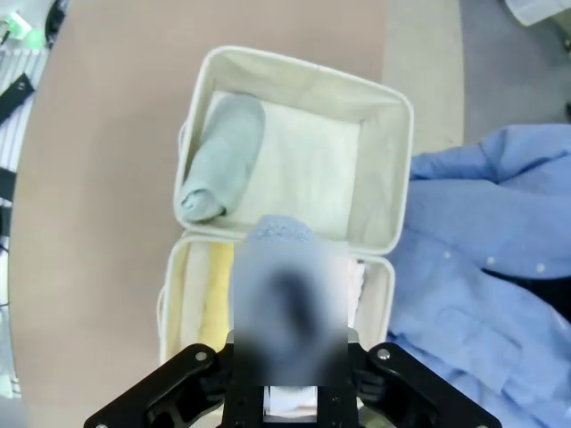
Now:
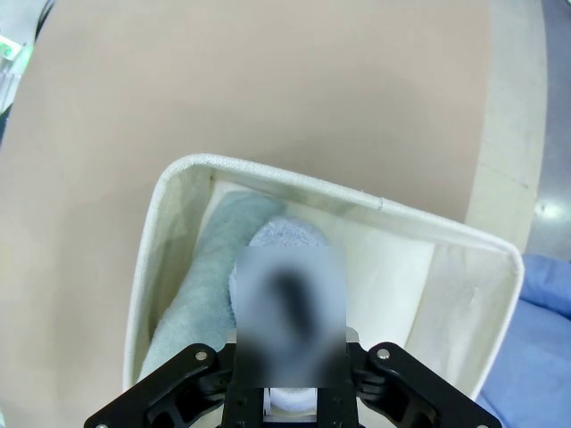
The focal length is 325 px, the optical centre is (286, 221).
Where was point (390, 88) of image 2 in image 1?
[319, 36]
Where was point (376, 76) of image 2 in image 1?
[309, 29]
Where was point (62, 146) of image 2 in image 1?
[98, 80]
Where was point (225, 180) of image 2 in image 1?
[219, 89]
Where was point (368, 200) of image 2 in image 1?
[313, 65]
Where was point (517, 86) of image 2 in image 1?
[435, 56]
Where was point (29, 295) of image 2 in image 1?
[61, 198]
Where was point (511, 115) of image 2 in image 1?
[431, 82]
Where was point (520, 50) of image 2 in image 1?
[436, 26]
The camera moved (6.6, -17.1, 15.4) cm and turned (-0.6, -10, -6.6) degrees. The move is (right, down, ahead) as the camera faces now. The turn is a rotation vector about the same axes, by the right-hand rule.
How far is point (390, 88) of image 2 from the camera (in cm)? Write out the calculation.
In image 1: (319, 36)
Lens distortion: too large to triangulate
Depth ~ 33.1 cm
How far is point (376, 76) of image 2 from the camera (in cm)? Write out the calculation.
In image 1: (309, 29)
Lens distortion: too large to triangulate
Depth ~ 32.9 cm
